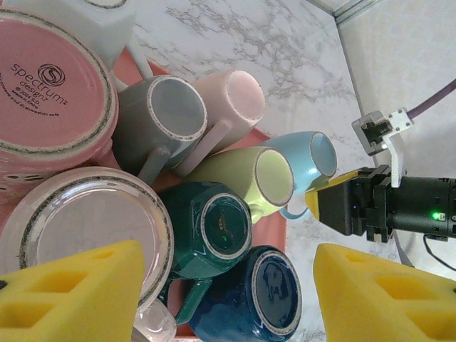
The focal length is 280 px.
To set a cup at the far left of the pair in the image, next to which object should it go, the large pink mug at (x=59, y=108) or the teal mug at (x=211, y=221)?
The large pink mug

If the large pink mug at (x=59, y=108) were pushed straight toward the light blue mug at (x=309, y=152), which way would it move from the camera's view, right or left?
Right

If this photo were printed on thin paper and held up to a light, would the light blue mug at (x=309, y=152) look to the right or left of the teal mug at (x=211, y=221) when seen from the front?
Right

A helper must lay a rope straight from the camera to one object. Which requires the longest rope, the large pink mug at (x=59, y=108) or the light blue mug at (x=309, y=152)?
The light blue mug

